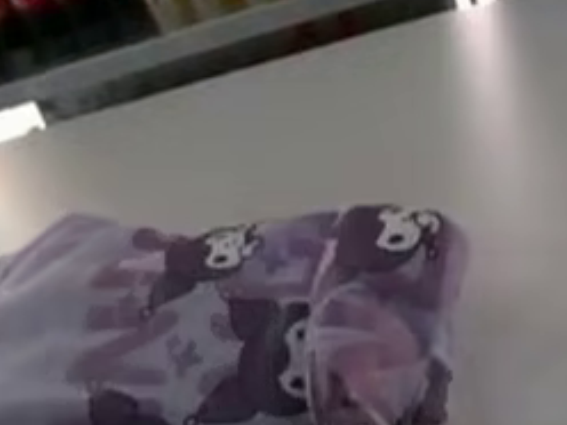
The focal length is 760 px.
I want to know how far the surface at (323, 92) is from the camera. 52.6 cm
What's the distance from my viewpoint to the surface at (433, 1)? 128.9 cm
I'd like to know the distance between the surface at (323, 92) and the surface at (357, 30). 82.1 cm
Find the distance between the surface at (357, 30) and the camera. 130.9 cm
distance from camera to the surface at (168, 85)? 149.7 cm
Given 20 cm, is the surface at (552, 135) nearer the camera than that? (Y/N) N
